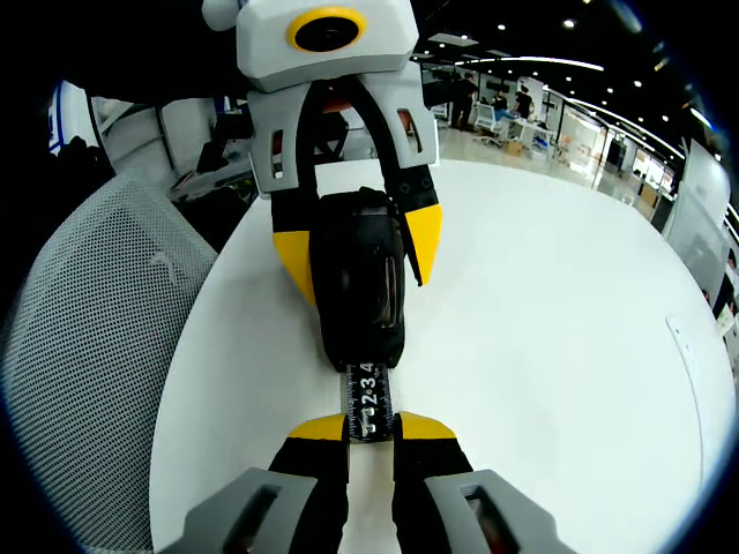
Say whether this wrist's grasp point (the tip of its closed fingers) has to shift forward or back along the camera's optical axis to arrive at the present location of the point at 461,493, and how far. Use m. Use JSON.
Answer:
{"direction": "back", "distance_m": 0.080}

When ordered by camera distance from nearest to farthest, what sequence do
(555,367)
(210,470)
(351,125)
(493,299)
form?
1. (210,470)
2. (555,367)
3. (493,299)
4. (351,125)

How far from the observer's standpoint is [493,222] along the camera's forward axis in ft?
0.835

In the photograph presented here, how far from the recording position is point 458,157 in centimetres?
262.7

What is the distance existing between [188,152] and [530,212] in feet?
9.074

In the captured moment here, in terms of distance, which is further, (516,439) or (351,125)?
(351,125)

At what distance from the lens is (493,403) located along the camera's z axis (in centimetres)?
12.6

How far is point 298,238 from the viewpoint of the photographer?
0.123 meters

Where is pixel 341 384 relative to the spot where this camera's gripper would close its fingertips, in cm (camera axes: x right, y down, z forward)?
(-2.3, -0.6, 1.5)

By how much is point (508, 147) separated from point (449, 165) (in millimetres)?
3869

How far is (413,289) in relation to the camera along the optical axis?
0.189 metres

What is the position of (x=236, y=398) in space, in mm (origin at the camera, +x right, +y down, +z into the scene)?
(-89, 69, 132)

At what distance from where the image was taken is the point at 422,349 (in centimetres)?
15.5

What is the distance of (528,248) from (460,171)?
0.227 m

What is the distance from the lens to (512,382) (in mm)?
133

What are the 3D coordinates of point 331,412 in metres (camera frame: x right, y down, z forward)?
(-0.023, 0.069, 0.129)

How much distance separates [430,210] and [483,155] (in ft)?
11.852

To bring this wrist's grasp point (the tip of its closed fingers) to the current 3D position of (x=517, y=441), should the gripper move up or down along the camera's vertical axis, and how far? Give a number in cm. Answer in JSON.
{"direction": "down", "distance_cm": 2.7}

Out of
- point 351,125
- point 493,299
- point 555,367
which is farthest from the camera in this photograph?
point 351,125

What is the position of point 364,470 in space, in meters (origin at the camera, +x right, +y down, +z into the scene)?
(-0.004, 0.095, 0.106)

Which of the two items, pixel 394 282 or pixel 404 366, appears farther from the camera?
pixel 404 366

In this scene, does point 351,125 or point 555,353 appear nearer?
point 555,353

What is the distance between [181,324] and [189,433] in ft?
0.435

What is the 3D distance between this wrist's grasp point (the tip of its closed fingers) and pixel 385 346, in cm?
3.4

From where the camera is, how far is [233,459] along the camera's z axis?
10.4 centimetres

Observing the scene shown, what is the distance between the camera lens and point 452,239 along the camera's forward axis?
0.231 m
